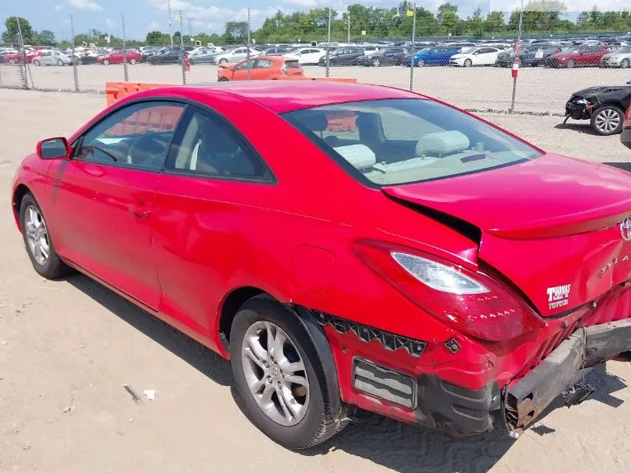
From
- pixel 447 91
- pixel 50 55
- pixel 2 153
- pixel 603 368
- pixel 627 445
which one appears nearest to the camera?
pixel 627 445

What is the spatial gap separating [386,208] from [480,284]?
47 centimetres

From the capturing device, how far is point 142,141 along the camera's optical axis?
388 cm

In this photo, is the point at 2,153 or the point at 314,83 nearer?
the point at 314,83

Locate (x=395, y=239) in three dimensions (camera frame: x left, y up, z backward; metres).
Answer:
(-0.30, -0.01, -2.33)

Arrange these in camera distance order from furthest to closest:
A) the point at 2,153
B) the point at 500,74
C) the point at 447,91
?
the point at 500,74
the point at 447,91
the point at 2,153

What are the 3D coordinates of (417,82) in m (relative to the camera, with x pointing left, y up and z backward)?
(-4.23, 6.39, -25.88)

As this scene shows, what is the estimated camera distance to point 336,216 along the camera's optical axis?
2.50 meters

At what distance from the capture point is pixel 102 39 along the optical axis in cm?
7168

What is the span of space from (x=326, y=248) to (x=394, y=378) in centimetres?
57

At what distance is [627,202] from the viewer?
2.64 m

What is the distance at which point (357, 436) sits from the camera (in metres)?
3.11

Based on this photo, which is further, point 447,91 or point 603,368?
point 447,91

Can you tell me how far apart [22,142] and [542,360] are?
12.1 meters

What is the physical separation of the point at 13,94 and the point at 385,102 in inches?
976

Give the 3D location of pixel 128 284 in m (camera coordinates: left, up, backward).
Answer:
(1.15, -0.30, -3.84)

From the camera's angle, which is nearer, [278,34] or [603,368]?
[603,368]

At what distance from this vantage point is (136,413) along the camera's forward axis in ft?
10.8

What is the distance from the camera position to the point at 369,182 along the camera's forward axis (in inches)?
103

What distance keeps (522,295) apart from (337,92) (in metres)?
1.77

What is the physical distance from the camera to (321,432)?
9.01ft

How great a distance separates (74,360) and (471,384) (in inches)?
104

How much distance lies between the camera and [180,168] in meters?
3.37
